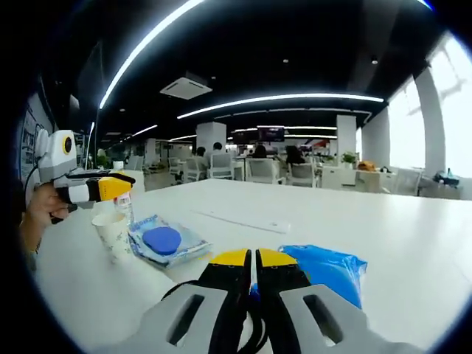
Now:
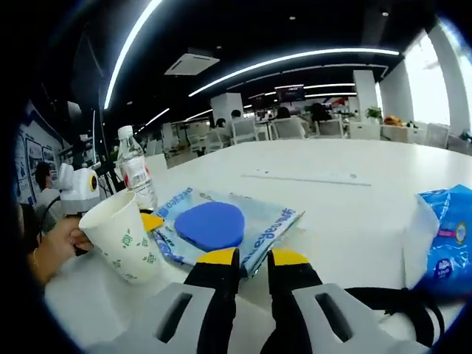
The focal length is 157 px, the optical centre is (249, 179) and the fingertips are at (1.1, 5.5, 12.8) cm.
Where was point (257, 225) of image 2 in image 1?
[185, 245]
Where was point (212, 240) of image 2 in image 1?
[160, 248]
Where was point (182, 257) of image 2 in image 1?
[143, 253]
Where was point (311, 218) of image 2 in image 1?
[219, 248]
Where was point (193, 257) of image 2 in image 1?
[149, 254]
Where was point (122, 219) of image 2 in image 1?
[118, 227]
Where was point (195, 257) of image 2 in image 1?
[150, 254]
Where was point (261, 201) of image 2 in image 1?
[193, 232]
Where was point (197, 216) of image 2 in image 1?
[156, 233]
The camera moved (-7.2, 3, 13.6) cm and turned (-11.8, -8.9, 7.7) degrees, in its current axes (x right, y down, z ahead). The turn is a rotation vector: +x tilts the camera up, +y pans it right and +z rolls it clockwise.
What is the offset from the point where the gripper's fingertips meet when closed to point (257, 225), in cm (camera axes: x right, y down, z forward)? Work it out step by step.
Match in image 1: (185, 245)
Lens distortion: too large to triangulate
Depth ≈ 17.0 cm
Right of the camera = (x - centre x) · depth / focal length = (257 - 249) · 17.0 / 157 = 0.9 cm
Down from the camera = (y - centre y) · depth / focal length = (225 - 179) · 17.0 / 157 = 5.0 cm
From the fingertips = (right, down, depth) - fingertips = (0.9, 5.0, 17.0) - (1.1, 5.5, 12.8) = (-0.2, -0.5, 4.2) cm
Between the fingers? no
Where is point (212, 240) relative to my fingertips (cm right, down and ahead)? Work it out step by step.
Match in image 1: (160, 248)
Lens distortion: too large to triangulate
Depth ≈ 15.5 cm
Right of the camera ≈ -3.9 cm
Down from the camera ≈ 6.5 cm
From the fingertips = (right, down, depth) - fingertips = (-3.9, 6.5, 15.5) - (1.1, 5.5, 12.8) = (-5.0, 1.0, 2.7) cm
Between the fingers? no
